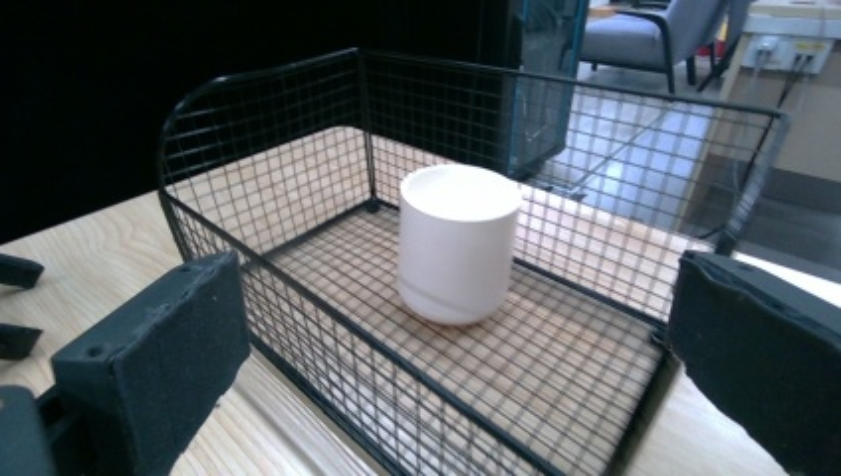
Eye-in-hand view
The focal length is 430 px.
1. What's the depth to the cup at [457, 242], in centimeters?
approx. 26.4 cm
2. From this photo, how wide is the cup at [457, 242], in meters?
approx. 0.075 m
